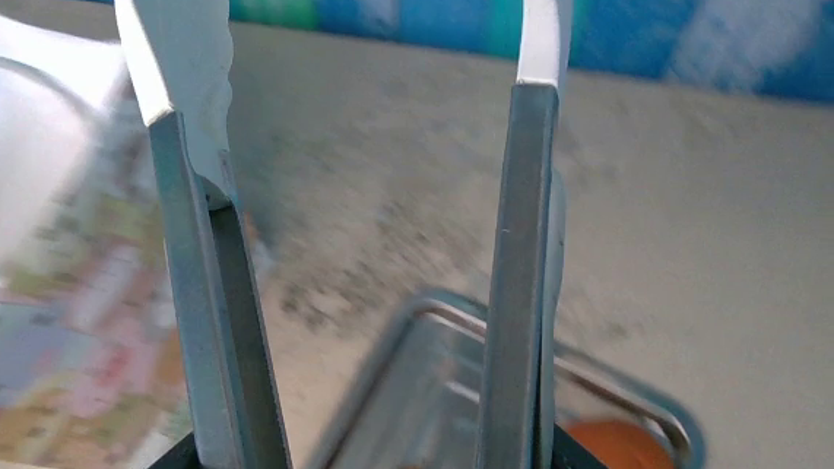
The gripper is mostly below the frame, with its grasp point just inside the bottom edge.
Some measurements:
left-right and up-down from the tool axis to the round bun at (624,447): 17.6 centimeters right, then 23.1 centimeters down
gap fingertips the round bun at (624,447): 36.6 centimeters
